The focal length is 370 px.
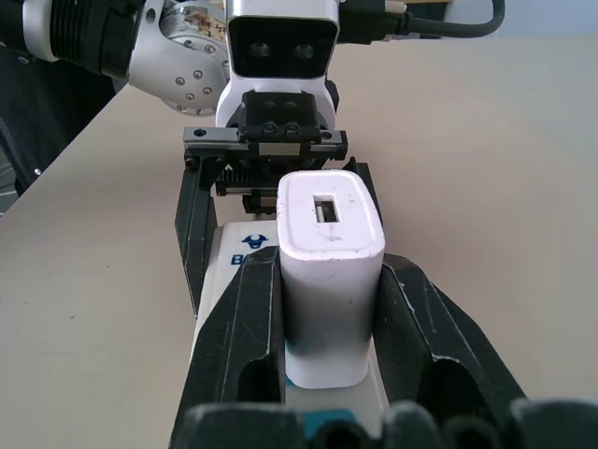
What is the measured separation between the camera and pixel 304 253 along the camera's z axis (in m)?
0.077

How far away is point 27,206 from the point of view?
261 mm

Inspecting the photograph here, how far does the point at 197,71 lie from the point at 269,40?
90 mm

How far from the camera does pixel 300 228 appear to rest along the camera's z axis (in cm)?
8.3

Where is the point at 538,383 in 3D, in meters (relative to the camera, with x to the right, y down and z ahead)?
(0.103, 0.068, 0.155)

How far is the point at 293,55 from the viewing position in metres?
0.152

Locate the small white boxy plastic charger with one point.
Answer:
(330, 282)

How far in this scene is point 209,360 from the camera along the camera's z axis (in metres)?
0.060

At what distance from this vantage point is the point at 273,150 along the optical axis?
167mm

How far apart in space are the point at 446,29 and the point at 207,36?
0.128 metres

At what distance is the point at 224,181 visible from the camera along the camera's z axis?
188mm

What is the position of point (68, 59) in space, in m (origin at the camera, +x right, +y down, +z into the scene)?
(-0.132, -0.096, 0.214)

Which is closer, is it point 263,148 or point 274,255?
point 274,255

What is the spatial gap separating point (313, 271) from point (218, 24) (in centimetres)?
19.4

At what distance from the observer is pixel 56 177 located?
289 millimetres

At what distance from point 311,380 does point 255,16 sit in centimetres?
12.3

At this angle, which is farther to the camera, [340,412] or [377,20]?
[377,20]
